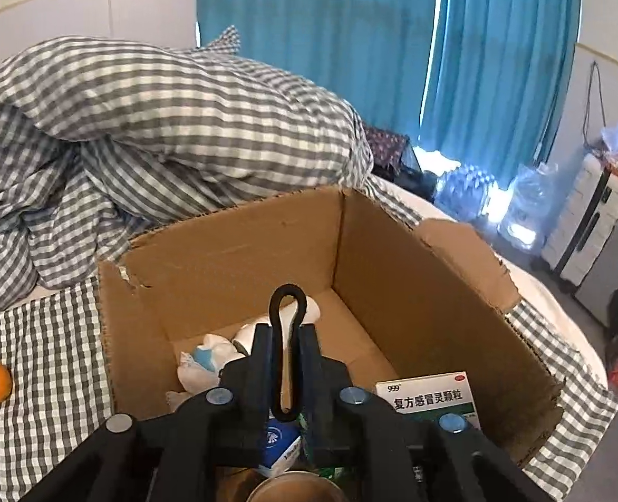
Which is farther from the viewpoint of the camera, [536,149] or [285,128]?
[536,149]

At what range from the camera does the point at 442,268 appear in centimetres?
24.2

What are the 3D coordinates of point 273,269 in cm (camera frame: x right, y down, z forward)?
(-3.8, 1.9, 34.3)

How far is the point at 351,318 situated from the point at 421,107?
216.1cm

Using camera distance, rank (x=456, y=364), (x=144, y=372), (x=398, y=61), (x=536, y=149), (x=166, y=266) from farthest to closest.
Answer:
(x=398, y=61)
(x=536, y=149)
(x=166, y=266)
(x=456, y=364)
(x=144, y=372)

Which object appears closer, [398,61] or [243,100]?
[243,100]

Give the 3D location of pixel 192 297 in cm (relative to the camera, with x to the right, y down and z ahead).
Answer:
(-11.7, 4.6, 31.0)

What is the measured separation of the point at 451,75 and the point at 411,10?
0.525 metres

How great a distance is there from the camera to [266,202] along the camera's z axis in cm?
29.3

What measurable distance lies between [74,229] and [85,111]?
18.6cm

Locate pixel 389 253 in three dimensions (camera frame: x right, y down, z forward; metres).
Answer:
(0.075, 0.003, 0.297)

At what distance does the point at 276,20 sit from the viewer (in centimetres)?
120.1

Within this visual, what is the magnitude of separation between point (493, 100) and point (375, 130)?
83.2cm

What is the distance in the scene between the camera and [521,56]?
136.8 cm

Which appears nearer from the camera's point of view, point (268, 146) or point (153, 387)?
point (153, 387)

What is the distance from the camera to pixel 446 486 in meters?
0.050

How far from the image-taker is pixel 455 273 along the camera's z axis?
0.232m

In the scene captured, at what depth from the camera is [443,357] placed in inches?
10.10

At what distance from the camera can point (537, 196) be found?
1.347m

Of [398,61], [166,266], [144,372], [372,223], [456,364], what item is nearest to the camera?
[144,372]

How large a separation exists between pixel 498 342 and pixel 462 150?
7.208ft

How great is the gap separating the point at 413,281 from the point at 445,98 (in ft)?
7.090

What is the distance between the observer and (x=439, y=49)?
1768mm
